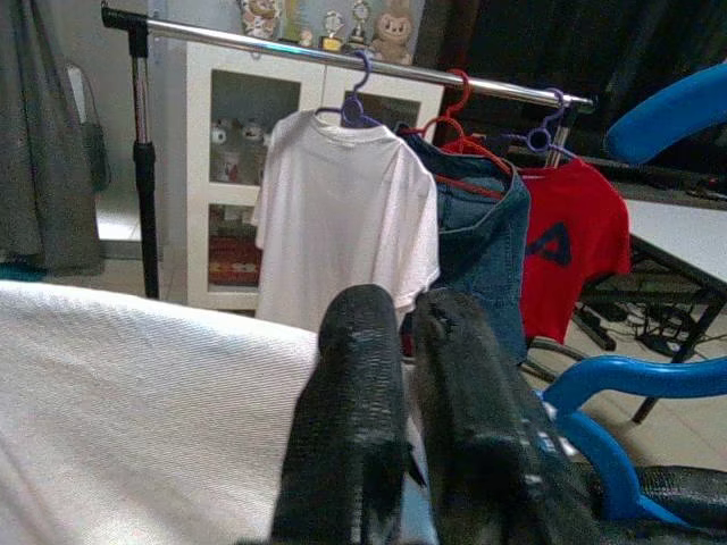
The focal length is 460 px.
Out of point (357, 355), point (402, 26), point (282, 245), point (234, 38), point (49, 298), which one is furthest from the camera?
point (402, 26)

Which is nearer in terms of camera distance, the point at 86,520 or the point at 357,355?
the point at 357,355

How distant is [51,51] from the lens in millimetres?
1230

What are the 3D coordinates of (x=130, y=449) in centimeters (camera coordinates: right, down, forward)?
(-11.7, 8.7, 22.6)

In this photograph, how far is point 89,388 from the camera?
0.728ft

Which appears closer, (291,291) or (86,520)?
(86,520)

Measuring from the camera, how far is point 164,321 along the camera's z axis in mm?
200

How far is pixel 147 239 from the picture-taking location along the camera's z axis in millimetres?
769

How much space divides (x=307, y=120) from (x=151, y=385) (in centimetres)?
62.7

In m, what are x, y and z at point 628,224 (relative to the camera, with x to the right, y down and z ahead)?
(0.463, -0.088, 0.810)

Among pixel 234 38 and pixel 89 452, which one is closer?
pixel 89 452

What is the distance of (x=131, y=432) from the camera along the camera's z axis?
0.224 meters

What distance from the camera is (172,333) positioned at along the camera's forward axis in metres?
0.200

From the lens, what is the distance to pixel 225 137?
1306 mm

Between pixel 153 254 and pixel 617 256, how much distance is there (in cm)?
82.5

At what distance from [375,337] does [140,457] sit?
20.5cm

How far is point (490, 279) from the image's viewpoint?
78.7 cm

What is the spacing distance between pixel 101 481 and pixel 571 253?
0.828 m

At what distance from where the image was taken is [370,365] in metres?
0.066

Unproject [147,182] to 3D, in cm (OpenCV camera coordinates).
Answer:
(-34.8, -14.5, 72.2)

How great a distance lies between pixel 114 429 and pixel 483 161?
0.672 m

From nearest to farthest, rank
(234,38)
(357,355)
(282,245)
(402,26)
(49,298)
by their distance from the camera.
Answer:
(357,355) → (49,298) → (234,38) → (282,245) → (402,26)

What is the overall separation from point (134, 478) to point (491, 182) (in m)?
0.680
